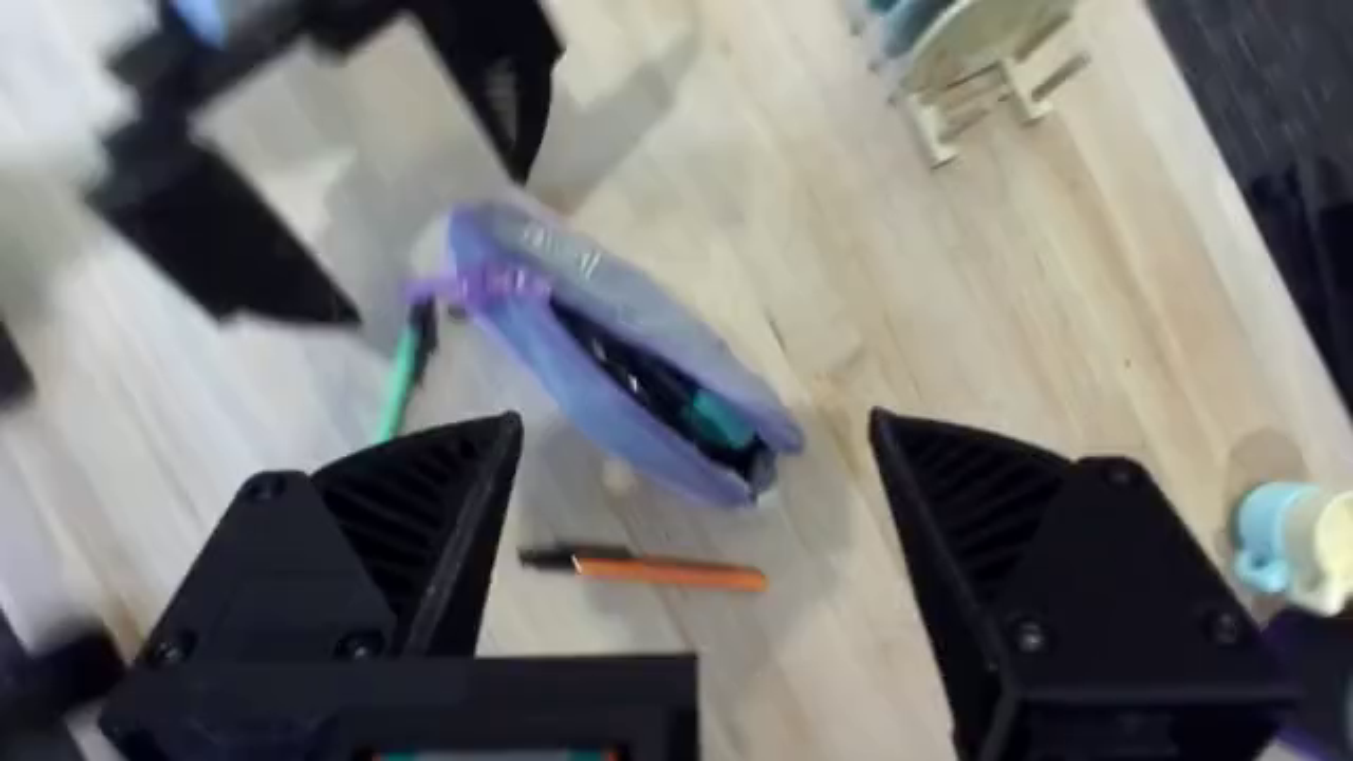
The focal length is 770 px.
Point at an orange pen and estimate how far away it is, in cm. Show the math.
Pixel: (614, 563)
Edge pixels: (521, 552), (766, 582)
Apparent size = √((766 - 521)² + (582 - 552)²) = 247 px
True size ≈ 14.4 cm
Distance from the camera = focal length · true size / apparent size = 770 · 14.4 / 247 = 44.9 cm
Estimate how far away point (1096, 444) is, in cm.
48.7
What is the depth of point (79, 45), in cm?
42.9
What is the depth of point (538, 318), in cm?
36.5
